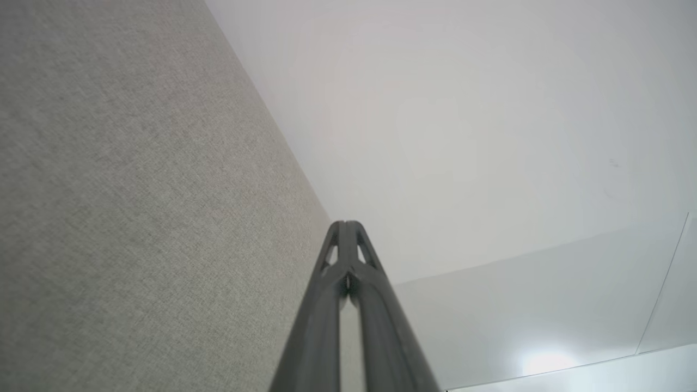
Looking at this photo, would you say the spot at pixel column 178, row 71 is nearer to the camera than the spot at pixel column 89, row 264?
No.
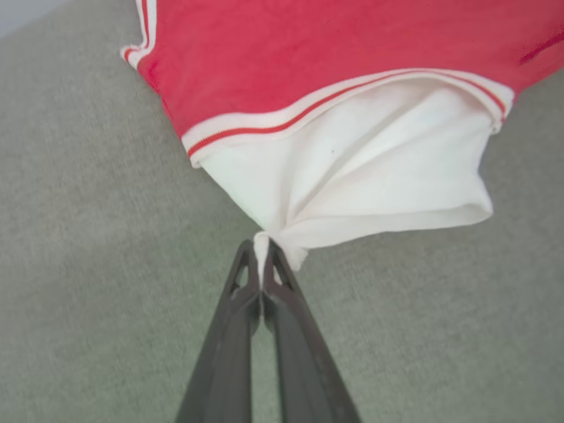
Looking at this photo, would you say the spot at pixel column 94, row 51 is nearer to the camera than the spot at pixel column 554, row 259?
No.
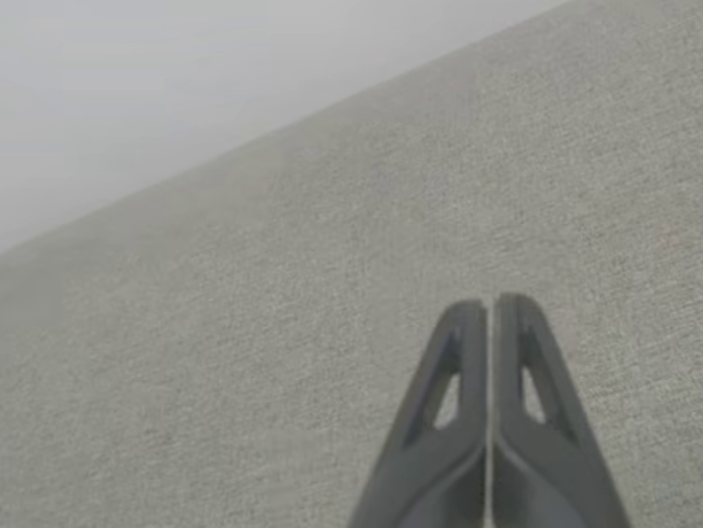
Looking at this photo, would you say the spot at pixel column 171, row 78 is nearer to the camera than the spot at pixel column 285, row 507?
No.
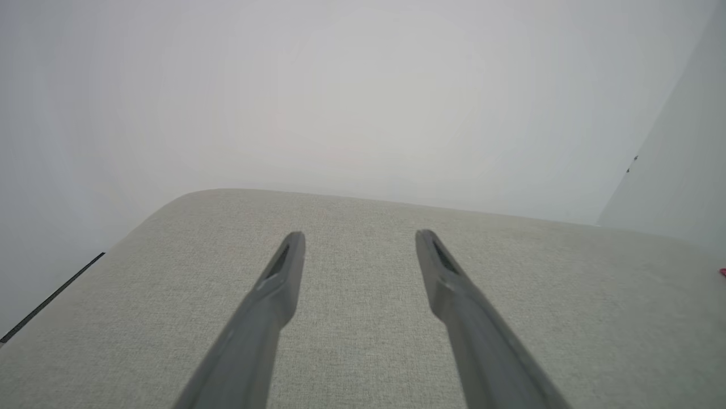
Looking at this photo, would you say the spot at pixel column 460, row 240 is nearer to the camera than the spot at pixel column 447, row 365?
No.
